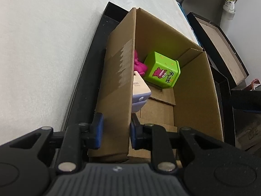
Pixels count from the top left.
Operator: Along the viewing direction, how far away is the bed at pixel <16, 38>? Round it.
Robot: 22 cm
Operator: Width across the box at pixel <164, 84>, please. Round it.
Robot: 6 cm
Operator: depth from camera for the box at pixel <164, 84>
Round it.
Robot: 28 cm
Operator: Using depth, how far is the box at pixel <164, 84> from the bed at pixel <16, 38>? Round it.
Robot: 25 cm
